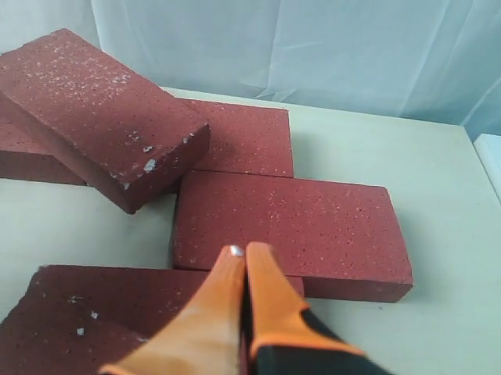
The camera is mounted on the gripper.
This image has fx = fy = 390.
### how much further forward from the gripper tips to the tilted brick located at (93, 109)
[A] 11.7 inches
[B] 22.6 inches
[A] 11.7 inches

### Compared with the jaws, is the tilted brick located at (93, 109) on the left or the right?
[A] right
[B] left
[B] left

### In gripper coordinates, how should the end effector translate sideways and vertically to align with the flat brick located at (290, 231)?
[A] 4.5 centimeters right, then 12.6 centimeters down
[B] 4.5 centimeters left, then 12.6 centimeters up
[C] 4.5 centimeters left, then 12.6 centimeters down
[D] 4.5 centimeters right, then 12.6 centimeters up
[A] 4.5 centimeters right, then 12.6 centimeters down

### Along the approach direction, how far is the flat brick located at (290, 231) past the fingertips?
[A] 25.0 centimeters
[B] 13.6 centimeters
[A] 25.0 centimeters

